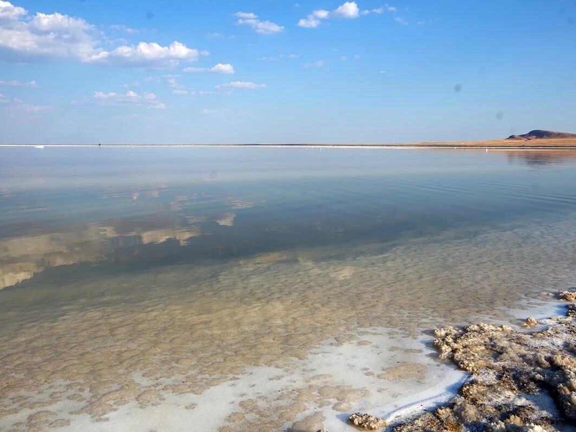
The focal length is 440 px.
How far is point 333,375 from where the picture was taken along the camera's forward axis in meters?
6.12

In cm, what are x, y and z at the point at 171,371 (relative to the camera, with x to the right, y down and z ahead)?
(-167, 223, 627)

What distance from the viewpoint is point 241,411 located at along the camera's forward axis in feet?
17.6

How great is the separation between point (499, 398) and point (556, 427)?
26.4 inches

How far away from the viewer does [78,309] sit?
8.51 meters

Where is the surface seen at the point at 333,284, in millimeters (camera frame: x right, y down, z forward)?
(1043, 1572, 9970)

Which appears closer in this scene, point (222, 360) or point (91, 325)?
point (222, 360)

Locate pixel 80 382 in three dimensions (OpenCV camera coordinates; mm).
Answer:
(-2845, 2285, 6004)

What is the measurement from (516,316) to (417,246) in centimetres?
549

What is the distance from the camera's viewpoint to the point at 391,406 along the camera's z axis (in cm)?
535

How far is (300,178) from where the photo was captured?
3540cm

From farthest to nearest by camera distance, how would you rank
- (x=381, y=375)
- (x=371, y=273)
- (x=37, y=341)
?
(x=371, y=273), (x=37, y=341), (x=381, y=375)

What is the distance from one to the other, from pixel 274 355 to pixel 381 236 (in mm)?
8638

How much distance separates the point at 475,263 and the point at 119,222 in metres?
12.3

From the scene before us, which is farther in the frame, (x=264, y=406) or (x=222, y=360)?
(x=222, y=360)

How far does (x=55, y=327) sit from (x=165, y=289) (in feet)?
8.00

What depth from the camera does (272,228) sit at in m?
15.8

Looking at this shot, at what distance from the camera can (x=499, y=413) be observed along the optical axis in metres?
4.99

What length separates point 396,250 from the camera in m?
13.0

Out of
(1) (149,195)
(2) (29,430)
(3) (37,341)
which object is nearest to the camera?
(2) (29,430)

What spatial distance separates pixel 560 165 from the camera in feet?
159

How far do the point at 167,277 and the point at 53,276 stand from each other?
9.02 feet
